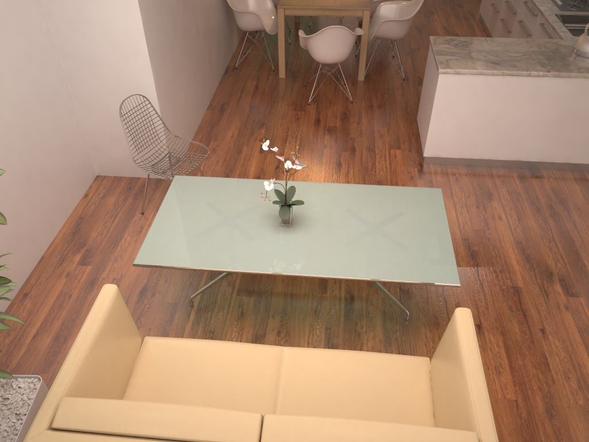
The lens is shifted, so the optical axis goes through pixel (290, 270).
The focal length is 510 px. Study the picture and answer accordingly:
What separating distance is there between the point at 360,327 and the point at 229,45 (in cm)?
473

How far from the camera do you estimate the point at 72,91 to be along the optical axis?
410 centimetres

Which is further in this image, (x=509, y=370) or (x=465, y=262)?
(x=465, y=262)

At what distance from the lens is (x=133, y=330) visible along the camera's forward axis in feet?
8.64

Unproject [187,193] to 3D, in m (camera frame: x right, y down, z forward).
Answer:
(-0.70, -0.53, 3.46)

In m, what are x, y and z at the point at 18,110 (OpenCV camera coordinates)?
(-1.85, -1.09, 3.45)

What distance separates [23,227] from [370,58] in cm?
435

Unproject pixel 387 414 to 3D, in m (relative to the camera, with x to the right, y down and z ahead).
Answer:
(0.46, 0.68, 2.39)

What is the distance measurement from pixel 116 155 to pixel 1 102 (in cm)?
125

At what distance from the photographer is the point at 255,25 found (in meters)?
5.98

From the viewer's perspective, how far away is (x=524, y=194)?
14.3 feet

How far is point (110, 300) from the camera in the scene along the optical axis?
7.96 feet

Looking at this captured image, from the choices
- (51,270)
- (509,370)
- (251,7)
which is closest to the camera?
(509,370)

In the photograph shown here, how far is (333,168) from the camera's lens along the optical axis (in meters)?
4.69

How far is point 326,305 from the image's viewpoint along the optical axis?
3.45 m

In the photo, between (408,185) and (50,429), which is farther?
(408,185)

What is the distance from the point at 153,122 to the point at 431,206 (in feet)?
7.84

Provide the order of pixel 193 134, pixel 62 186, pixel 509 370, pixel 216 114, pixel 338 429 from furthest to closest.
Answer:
pixel 216 114
pixel 193 134
pixel 62 186
pixel 509 370
pixel 338 429

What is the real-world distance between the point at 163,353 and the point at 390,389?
117cm

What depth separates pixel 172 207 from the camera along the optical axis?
3.34m

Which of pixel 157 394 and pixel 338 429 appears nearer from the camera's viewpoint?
pixel 338 429

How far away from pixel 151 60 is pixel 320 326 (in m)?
2.42

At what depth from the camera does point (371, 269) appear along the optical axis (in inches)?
114
